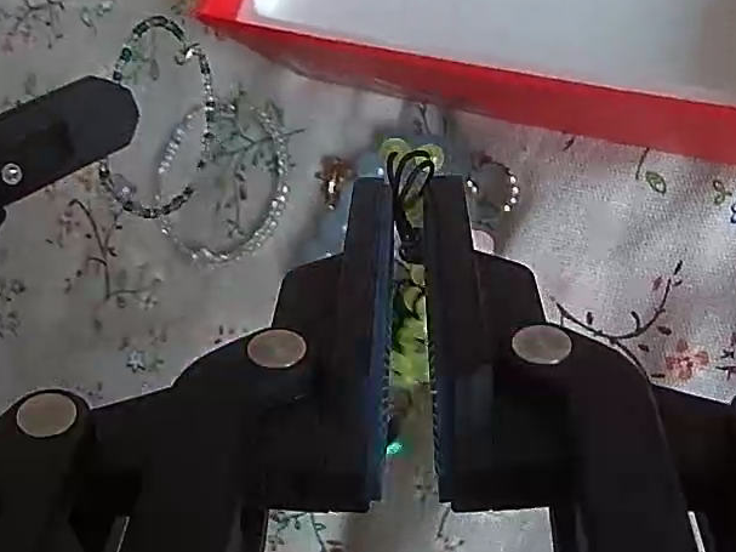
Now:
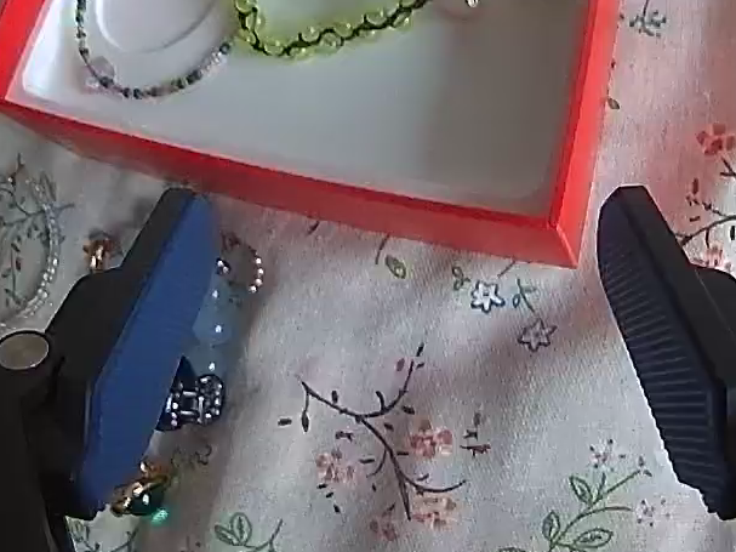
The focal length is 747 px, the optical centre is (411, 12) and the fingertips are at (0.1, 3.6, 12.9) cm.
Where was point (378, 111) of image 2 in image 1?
[644, 17]
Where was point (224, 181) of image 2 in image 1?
[478, 95]
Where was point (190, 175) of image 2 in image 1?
[439, 92]
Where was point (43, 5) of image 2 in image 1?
out of view
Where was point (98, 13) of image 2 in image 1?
out of view
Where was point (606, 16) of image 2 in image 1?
out of view
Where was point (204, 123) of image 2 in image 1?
[456, 35]
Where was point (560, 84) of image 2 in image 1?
out of view
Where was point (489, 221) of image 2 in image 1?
out of view
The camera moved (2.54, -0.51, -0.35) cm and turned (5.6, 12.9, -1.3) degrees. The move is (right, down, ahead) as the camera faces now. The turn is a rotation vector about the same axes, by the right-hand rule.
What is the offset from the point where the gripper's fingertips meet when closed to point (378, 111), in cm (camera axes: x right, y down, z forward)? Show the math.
Same point in image 1: (644, 17)
Lens distortion: too large to triangulate
Depth ~ 18.4 cm
Right of the camera = (x - centre x) * depth / focal length = (378 - 411) * 18.4 / 747 = -0.8 cm
Down from the camera = (y - centre y) * depth / focal length = (111 - 12) * 18.4 / 747 = 2.4 cm
Offset = (right, down, depth) - fingertips = (-0.8, 2.4, 18.4) - (0.1, 3.6, 12.9) = (-0.9, -1.2, 5.5) cm
If I closed now, would that point be between the fingertips? no
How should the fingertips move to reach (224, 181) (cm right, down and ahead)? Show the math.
Same point in image 1: (478, 95)
Lens distortion: too large to triangulate
Depth ~ 19.3 cm
Right of the camera ~ -5.0 cm
Down from the camera ~ 4.5 cm
Offset = (right, down, depth) - fingertips = (-5.0, 4.5, 19.3) - (0.1, 3.6, 12.9) = (-5.1, 0.9, 6.4) cm
If I closed now, would that point be between the fingertips? no
